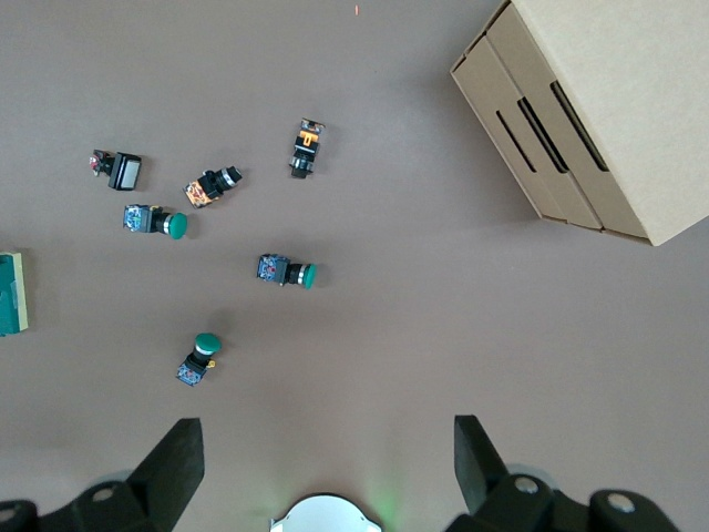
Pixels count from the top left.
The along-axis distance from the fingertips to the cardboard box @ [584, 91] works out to 19.7 cm.
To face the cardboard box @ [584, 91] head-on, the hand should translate 19.5 cm right and 17.9 cm up.
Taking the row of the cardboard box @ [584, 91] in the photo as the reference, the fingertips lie below it.
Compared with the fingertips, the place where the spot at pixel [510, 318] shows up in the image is higher.
